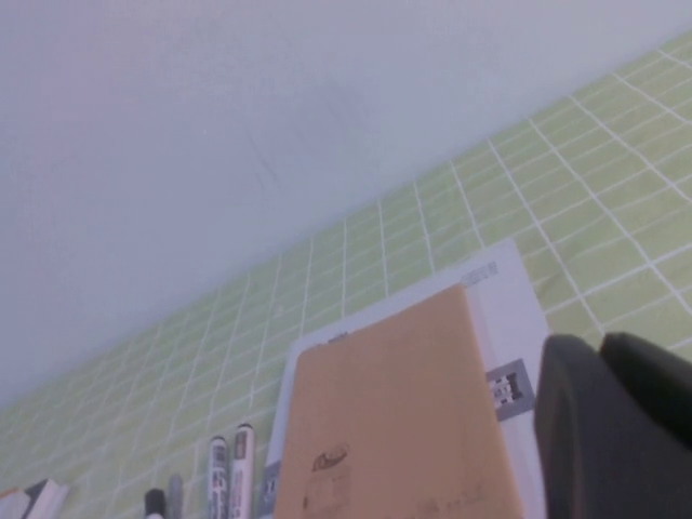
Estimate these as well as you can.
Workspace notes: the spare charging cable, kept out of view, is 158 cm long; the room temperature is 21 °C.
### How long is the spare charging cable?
158 cm

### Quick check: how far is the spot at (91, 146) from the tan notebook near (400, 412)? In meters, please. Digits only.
0.558

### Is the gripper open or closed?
It looks closed.

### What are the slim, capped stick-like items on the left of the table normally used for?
They look like pens or markers, which are used for writing or drawing.

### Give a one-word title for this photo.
Tabletop

